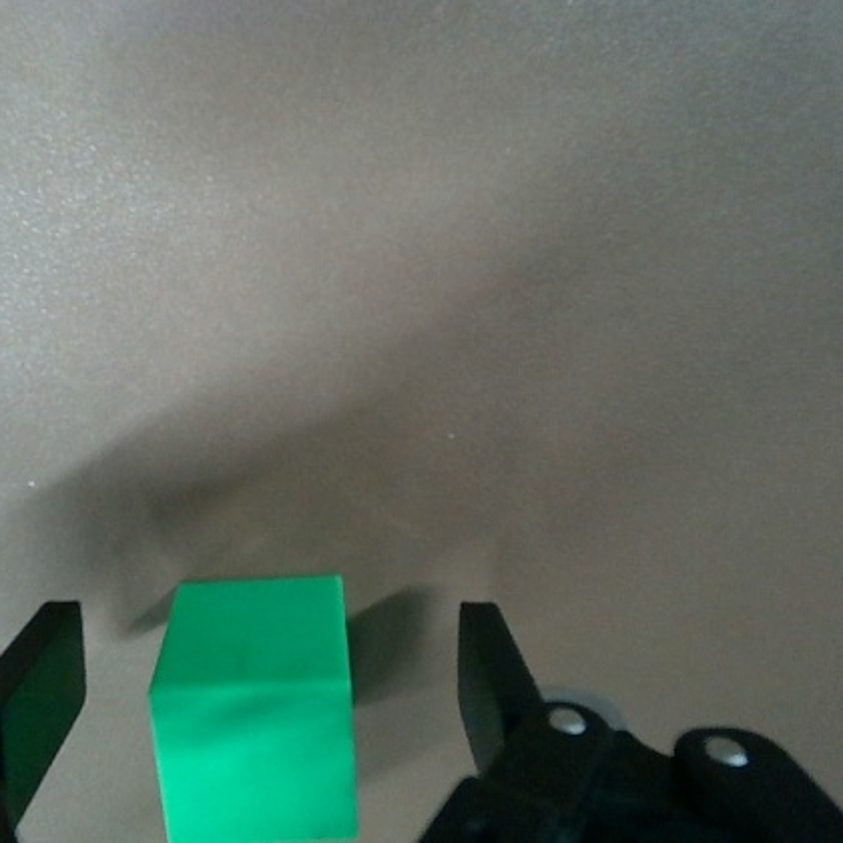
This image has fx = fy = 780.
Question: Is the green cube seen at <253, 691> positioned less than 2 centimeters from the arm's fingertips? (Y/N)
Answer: N

